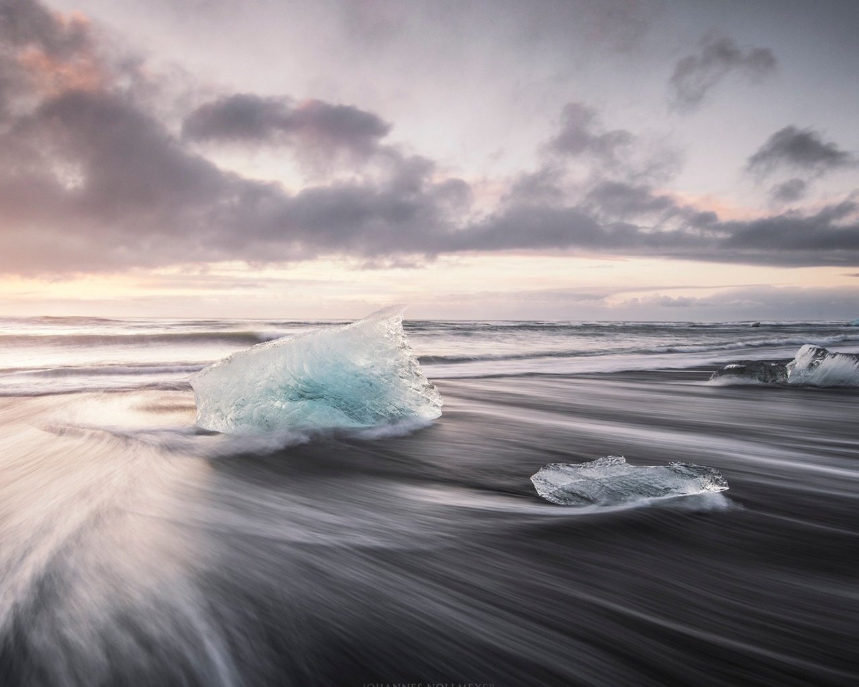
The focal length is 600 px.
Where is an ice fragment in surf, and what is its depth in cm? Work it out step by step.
Location: (319, 382)
Edges: (196, 396), (419, 368)
Size in pixels = √((419 - 196)² + (396 - 368)²) = 225 px
True size ≈ 150.0 cm
Depth = focal length × true size / size in pixels = 600 × 150.0 / 225 = 400.0 cm
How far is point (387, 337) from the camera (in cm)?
406.2
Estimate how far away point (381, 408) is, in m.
4.178
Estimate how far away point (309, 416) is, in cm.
406.4
